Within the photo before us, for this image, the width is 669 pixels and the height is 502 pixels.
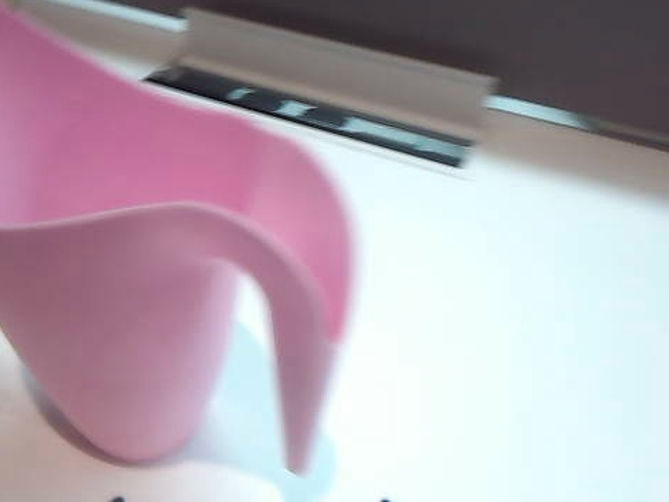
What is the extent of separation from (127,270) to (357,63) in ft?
1.757

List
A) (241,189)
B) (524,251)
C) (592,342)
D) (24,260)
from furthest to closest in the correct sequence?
(524,251) > (592,342) > (241,189) > (24,260)

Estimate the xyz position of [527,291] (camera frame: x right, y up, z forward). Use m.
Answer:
(0.148, -0.032, 0.498)

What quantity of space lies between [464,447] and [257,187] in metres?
0.206

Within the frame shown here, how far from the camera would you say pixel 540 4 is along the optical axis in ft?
2.108

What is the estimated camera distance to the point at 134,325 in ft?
0.821

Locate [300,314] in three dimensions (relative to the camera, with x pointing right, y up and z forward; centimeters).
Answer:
(-1.2, -2.2, 22.3)

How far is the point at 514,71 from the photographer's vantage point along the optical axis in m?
0.691

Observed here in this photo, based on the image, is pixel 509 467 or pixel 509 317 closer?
pixel 509 467

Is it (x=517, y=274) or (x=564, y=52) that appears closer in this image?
(x=517, y=274)

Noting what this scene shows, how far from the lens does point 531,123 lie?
0.712 m

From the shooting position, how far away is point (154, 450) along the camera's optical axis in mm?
348

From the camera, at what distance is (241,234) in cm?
21.0

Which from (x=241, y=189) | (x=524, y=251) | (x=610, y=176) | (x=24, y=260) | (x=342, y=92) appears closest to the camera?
(x=24, y=260)

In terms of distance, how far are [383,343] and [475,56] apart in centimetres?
38.8

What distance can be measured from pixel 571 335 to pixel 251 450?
0.245 meters

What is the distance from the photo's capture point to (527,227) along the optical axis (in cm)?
56.4

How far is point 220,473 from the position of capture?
0.357 metres

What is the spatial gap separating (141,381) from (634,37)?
1.873 ft

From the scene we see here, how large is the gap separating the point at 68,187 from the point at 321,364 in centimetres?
15.9

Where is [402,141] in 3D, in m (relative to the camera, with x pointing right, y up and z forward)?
(0.069, 0.112, 0.664)

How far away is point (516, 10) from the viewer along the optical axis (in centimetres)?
65.4
